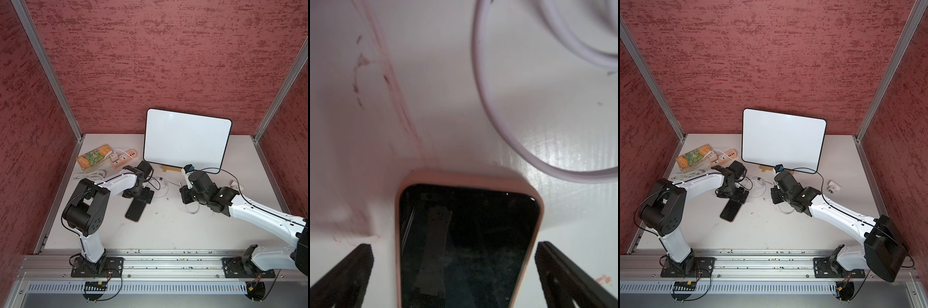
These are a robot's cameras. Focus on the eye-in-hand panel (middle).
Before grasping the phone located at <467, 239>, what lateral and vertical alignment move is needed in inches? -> 0.3 inches to the right, 0.2 inches up
